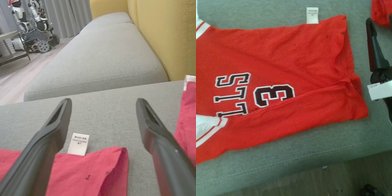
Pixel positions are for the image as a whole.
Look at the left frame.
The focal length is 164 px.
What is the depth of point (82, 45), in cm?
95.7
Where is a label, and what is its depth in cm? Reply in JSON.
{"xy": [78, 143], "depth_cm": 25.9}
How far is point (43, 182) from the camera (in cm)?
7.5
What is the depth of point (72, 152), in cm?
24.9
